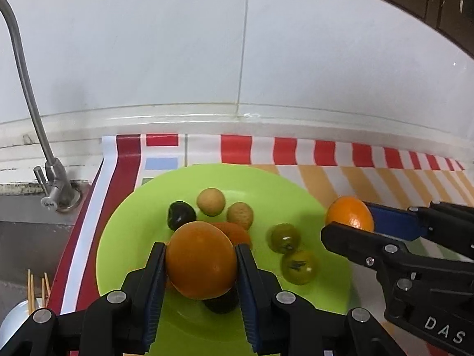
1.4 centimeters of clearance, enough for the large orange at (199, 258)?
no
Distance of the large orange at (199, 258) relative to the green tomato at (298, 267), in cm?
Straight line: 11.7 centimeters.
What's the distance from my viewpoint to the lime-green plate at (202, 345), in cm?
Depth: 14.9 centimeters.
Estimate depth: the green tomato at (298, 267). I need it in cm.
17.9 centimeters or so.
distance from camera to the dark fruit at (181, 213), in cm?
Estimated at 22.0 centimeters.
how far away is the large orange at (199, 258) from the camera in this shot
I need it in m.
Close to 0.098 meters.
